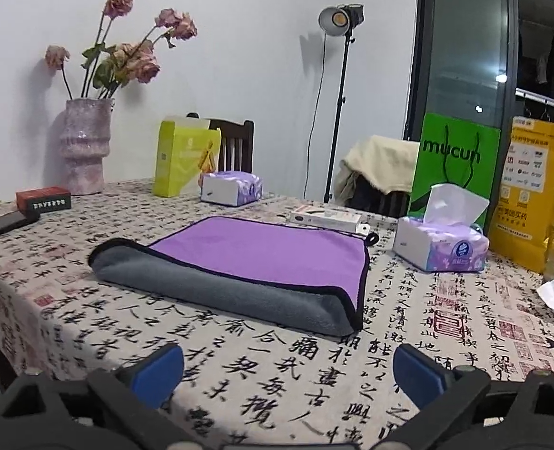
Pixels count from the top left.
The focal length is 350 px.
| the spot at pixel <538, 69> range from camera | 246 cm. |
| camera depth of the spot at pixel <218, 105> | 140 cm. |
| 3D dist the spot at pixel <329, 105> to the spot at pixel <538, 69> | 237 cm. |
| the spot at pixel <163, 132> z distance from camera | 81 cm. |
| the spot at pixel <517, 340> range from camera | 31 cm. |
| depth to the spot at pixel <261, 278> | 41 cm. |
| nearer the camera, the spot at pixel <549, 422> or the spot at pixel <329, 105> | The spot at pixel <549, 422>. |
